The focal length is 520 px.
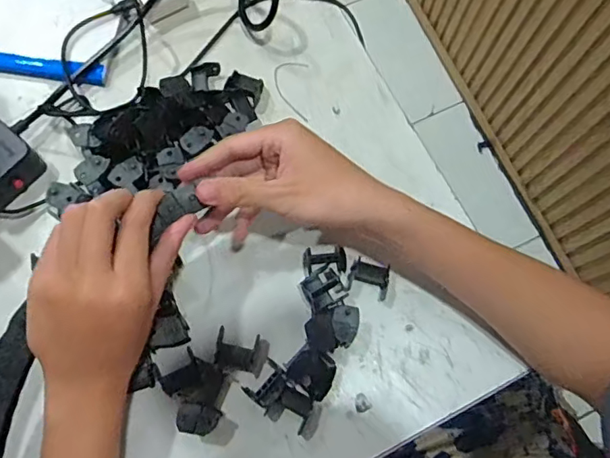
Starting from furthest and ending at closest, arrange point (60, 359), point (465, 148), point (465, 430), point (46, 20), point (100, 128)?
point (465, 148), point (465, 430), point (46, 20), point (100, 128), point (60, 359)

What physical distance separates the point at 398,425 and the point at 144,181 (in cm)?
28.1

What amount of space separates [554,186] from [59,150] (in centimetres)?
116.7

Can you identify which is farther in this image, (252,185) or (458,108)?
(458,108)

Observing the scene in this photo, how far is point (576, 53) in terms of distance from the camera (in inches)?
41.80

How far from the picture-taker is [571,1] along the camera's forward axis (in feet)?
3.336

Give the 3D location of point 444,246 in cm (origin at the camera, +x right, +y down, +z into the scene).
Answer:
(9.9, 1.2, 36.8)

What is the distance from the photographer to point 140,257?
305mm

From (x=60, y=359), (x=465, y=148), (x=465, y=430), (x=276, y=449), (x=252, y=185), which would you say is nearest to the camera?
(x=60, y=359)

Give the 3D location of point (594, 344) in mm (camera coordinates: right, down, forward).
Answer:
(217, 86, 386)

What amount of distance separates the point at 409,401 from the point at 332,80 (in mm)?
299

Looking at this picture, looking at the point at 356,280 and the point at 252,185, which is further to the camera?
the point at 356,280

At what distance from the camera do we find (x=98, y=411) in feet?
1.042

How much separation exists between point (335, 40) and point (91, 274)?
340 millimetres

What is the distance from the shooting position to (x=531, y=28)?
115.3 centimetres

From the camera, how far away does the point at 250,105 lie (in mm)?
475

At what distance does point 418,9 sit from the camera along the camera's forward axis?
155.4cm

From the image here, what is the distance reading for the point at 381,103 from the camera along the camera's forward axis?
49.3 centimetres

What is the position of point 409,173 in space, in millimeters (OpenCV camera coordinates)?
(94, -50, 466)

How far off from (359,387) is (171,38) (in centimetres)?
36.8

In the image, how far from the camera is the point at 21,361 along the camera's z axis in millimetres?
332

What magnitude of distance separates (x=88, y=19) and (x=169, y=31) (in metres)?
0.076

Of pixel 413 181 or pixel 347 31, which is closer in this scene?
pixel 413 181
